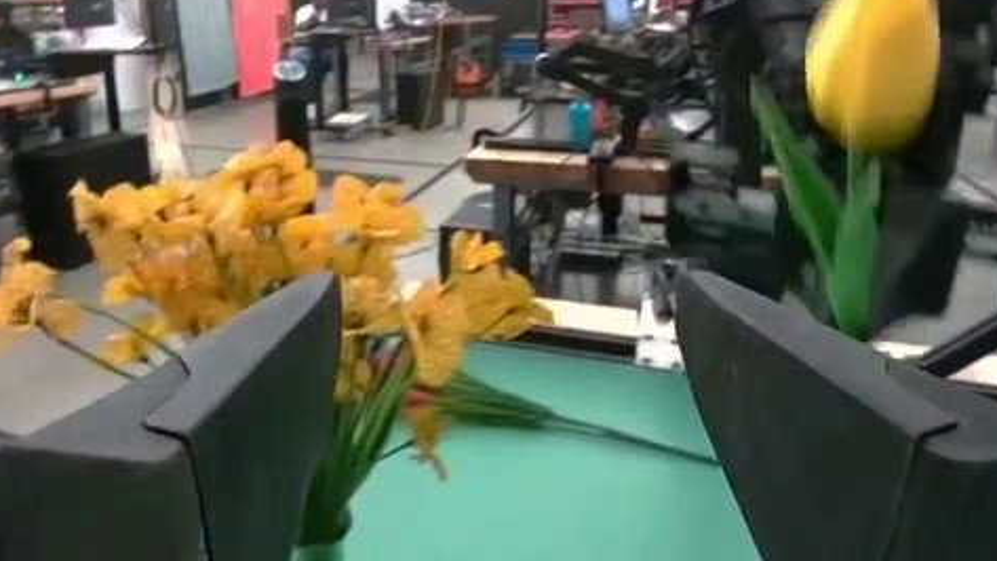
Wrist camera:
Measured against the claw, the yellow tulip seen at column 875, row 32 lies right.
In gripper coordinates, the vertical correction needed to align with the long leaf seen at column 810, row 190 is 49 mm down.
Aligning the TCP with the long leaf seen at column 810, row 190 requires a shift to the right.
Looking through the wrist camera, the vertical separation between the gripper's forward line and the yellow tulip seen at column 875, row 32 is 19 mm up.
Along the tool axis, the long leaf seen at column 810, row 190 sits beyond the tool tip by 186 mm.
